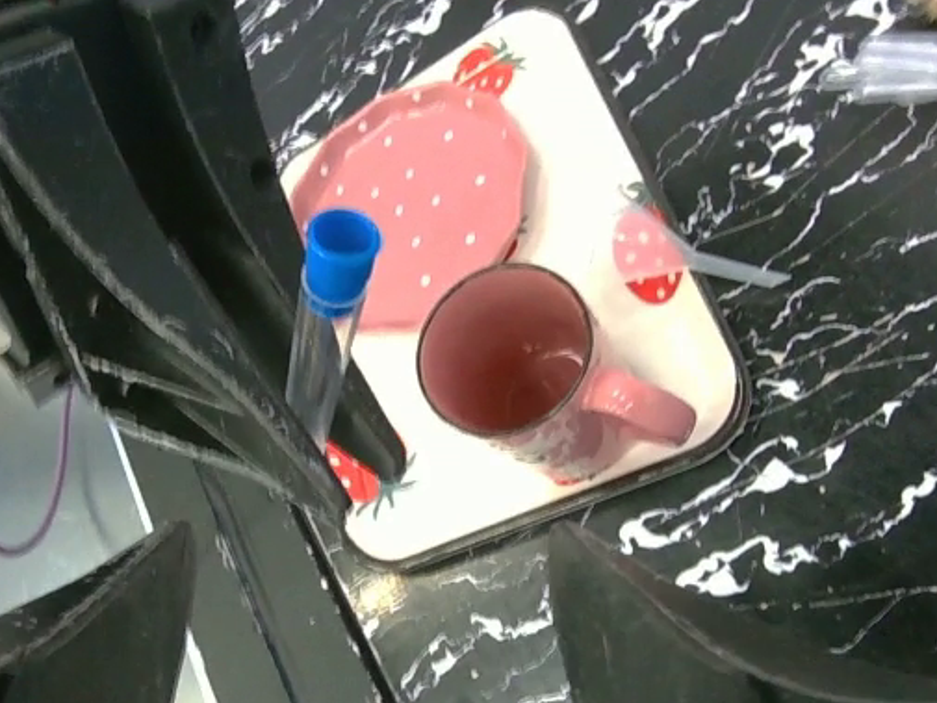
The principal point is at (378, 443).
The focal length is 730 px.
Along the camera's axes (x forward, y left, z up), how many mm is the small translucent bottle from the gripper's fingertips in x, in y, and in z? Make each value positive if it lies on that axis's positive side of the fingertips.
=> [-23, 4, 54]
